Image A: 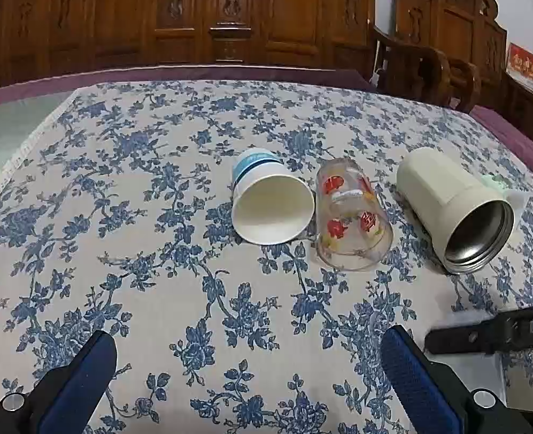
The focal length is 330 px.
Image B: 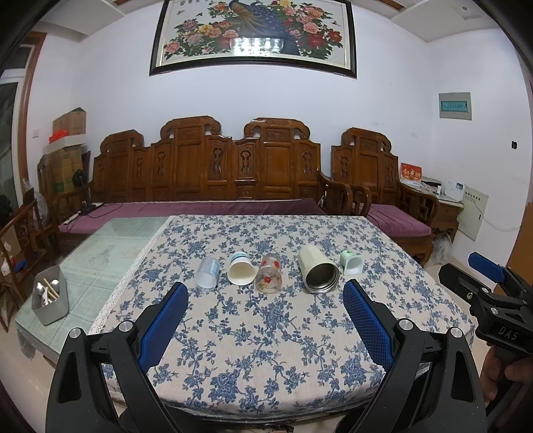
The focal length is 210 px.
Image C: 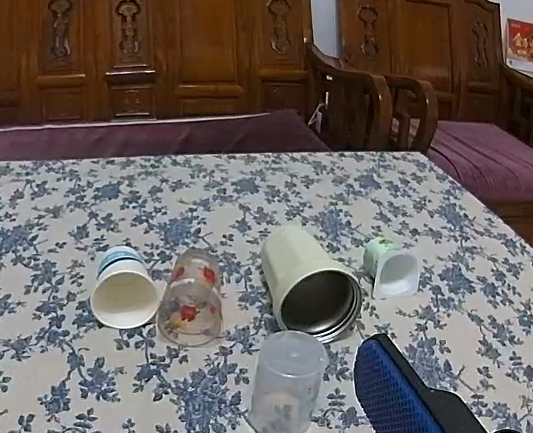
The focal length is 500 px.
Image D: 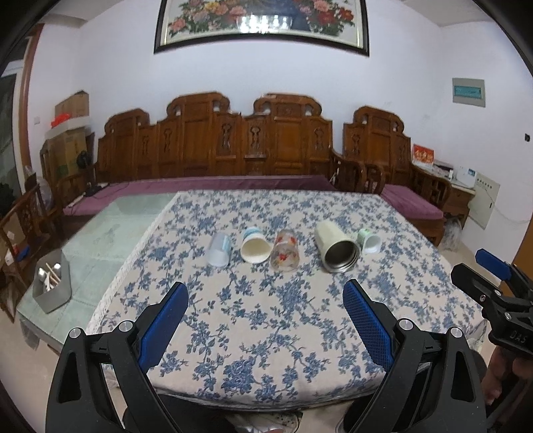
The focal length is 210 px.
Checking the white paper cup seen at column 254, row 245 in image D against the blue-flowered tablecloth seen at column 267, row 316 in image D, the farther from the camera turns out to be the white paper cup.
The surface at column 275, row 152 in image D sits 148.0 cm from the camera.
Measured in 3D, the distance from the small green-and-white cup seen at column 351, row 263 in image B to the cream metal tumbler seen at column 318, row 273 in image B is 11.4 cm.
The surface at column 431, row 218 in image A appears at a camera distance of 29.4 cm.
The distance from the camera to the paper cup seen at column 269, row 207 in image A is 28.1 cm.
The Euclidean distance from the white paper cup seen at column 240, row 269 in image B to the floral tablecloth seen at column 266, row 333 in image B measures 18.0 cm.
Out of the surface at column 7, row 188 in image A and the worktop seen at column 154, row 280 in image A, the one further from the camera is the surface at column 7, row 188 in image A.
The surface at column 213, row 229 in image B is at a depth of 81.4 cm.
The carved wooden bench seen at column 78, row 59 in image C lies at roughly 143.3 cm from the camera.
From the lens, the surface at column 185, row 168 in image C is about 89.9 cm away.
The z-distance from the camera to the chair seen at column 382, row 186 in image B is 161.7 cm.
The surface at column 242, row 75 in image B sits 131.9 cm from the camera.
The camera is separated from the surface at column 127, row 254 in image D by 49.1 cm.
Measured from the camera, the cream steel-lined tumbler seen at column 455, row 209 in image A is 26.1 cm away.
